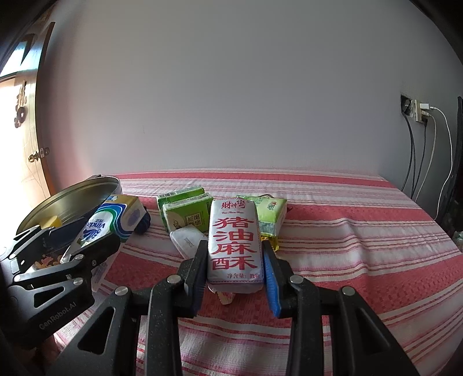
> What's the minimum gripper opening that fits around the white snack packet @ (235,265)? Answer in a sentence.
Measured across, the white snack packet @ (235,265) comes to 0.035 m.
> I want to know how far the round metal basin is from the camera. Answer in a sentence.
The round metal basin sits 0.319 m from the camera.
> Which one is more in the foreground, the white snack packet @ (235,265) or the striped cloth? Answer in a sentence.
The nearer to the camera, of the white snack packet @ (235,265) and the striped cloth, is the white snack packet.
